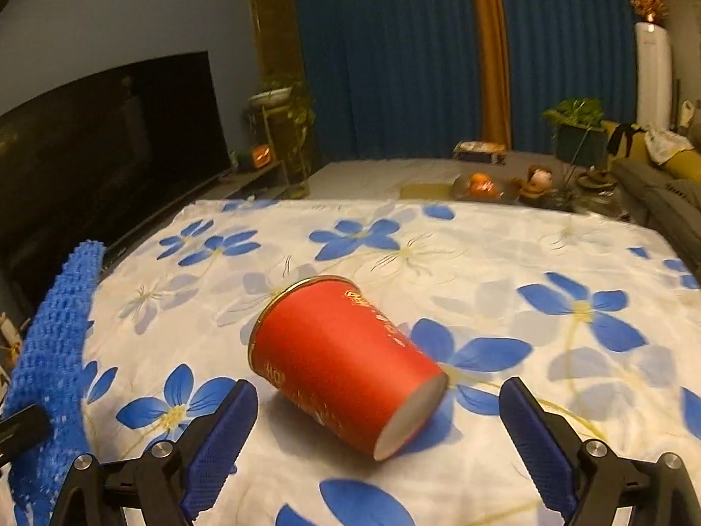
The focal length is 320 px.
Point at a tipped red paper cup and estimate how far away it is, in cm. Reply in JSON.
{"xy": [343, 364], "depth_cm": 12.5}
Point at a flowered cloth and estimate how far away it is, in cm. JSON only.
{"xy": [480, 485], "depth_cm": 12.6}
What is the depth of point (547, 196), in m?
0.832
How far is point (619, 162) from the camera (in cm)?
153.7
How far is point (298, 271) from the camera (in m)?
0.289
